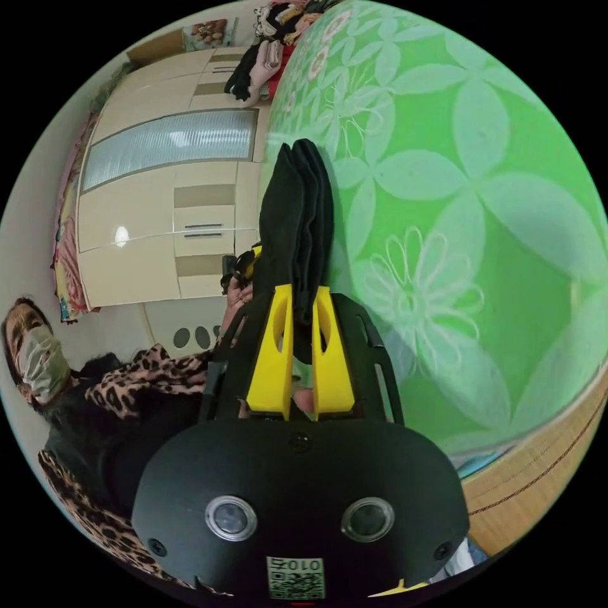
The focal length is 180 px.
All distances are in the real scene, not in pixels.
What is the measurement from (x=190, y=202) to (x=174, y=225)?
181mm

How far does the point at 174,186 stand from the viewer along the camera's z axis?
769 mm

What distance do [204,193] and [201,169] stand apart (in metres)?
0.168

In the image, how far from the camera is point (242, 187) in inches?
36.34

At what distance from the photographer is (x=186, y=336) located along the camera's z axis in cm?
196.6

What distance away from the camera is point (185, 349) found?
79.63 inches

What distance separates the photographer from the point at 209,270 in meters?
1.097

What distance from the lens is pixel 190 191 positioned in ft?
2.703

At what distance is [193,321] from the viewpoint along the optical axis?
192.5 centimetres

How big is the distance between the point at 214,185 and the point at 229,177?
10.8cm

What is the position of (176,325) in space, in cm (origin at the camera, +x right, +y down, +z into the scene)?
(-160.9, 19.2, 185.8)

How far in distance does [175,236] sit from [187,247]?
11.7 cm

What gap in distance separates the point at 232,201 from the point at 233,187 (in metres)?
0.092

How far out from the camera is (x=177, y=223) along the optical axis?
88.5 cm

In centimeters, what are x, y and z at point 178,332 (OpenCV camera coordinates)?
(-161.8, 27.7, 190.1)

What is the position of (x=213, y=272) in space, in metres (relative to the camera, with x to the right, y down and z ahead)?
(-0.634, -0.264, 1.111)

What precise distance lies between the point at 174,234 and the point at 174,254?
132 mm

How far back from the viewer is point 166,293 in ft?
3.434
